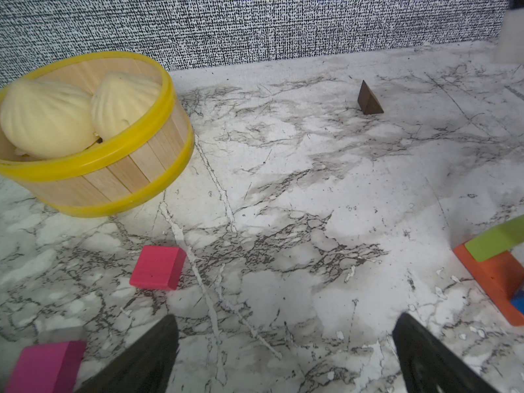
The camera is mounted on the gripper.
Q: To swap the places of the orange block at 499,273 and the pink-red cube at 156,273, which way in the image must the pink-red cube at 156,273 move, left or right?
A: right
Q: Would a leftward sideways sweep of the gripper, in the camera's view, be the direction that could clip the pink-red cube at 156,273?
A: yes
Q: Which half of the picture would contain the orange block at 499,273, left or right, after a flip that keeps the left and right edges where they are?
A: right
